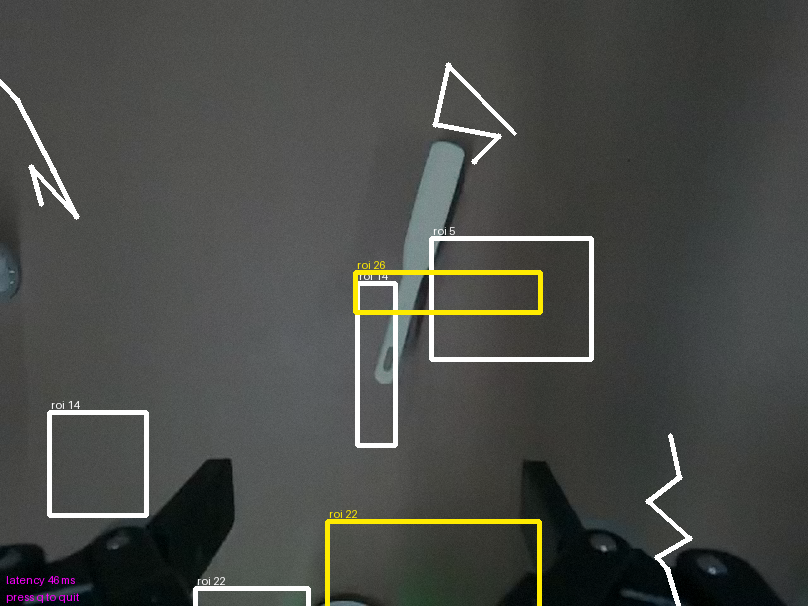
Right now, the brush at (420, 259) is 0.423 metres from the gripper tips.
